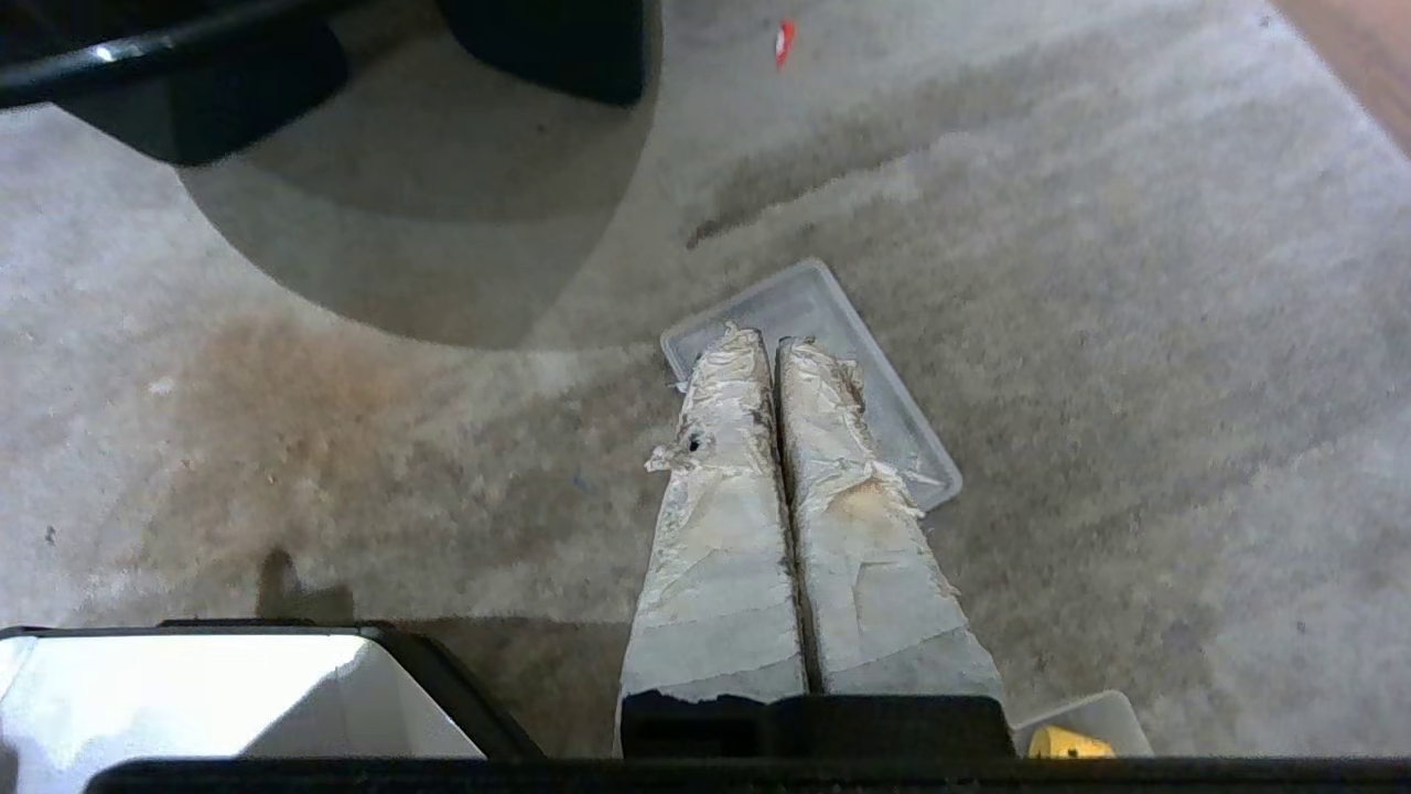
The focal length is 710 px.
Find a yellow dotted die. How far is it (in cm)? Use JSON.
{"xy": [1055, 740], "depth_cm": 53.2}
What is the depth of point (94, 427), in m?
0.733
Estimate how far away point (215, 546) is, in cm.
68.7
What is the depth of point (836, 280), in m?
0.727
